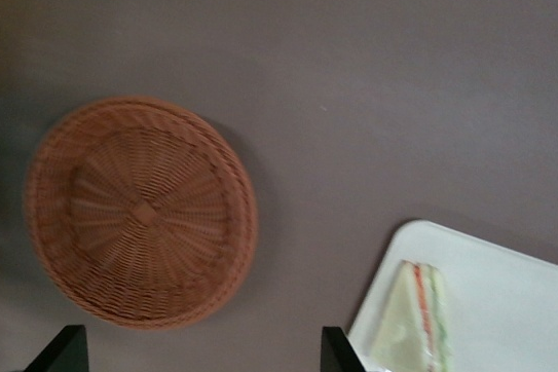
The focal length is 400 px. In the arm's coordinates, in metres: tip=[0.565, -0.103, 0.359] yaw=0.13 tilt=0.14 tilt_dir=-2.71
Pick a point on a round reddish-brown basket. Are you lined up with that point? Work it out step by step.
Round reddish-brown basket: at (141, 211)
Where the gripper would land: (261, 187)
Gap right in the picture: about -0.155 m
Gap up in the picture: about -0.029 m
Picture right, in the arm's axes = (cos(yaw), sin(yaw)) = (cos(0.13), sin(0.13)) = (0.992, 0.130)
Picture up, in the arm's axes = (-sin(yaw), cos(yaw)) = (-0.130, 0.992)
Move = gap right * picture right + gap up * picture up = -0.155 * (0.992, 0.130) + (-0.029) * (-0.130, 0.992) = (-0.150, -0.049) m
Target = tip + move = (0.565, -0.103) + (-0.150, -0.049) = (0.415, -0.152) m
Distance to move = sqrt((-0.150)^2 + (-0.049)^2) = 0.158 m
Lined up (within 0.02 m)? 0.158 >= 0.02, so no
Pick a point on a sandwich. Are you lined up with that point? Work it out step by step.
Sandwich: at (419, 326)
Where the gripper would land: (261, 187)
Gap right in the picture: about 0.186 m
Gap up in the picture: about -0.151 m
Picture right, in the arm's axes = (cos(yaw), sin(yaw)) = (cos(0.13), sin(0.13)) = (0.992, 0.130)
Picture up, in the arm's axes = (-sin(yaw), cos(yaw)) = (-0.130, 0.992)
Move = gap right * picture right + gap up * picture up = 0.186 * (0.992, 0.130) + (-0.151) * (-0.130, 0.992) = (0.204, -0.126) m
Target = tip + move = (0.565, -0.103) + (0.204, -0.126) = (0.769, -0.229) m
Distance to move = sqrt(0.204^2 + (-0.126)^2) = 0.240 m
Lined up (within 0.02 m)? 0.240 >= 0.02, so no
